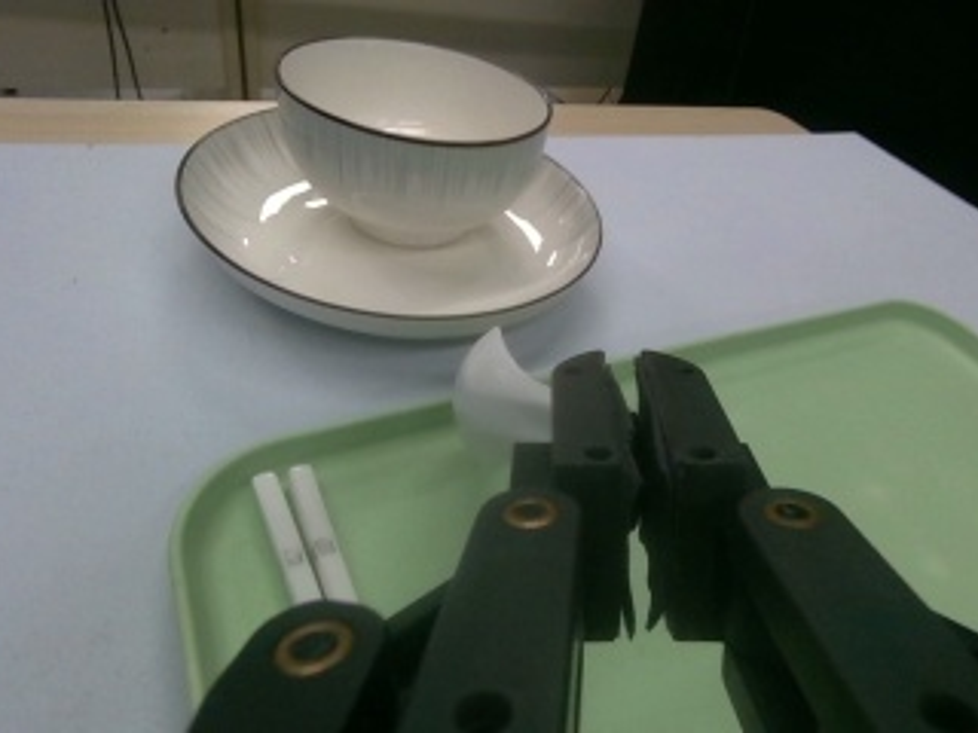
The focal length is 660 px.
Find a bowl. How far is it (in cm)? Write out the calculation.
Pixel: (432, 163)
Endpoints: (285, 126), (540, 162)
Apparent span = √((540 - 285)² + (162 - 126)²) = 258 px
Physical span ≈ 9.9 cm
Depth = focal length × physical span / apparent span = 660 × 9.9 / 258 = 25.3 cm
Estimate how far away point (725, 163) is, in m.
0.484
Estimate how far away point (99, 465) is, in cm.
19.3
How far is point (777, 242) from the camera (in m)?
0.408
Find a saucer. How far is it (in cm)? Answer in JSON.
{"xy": [368, 285], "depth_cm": 27.5}
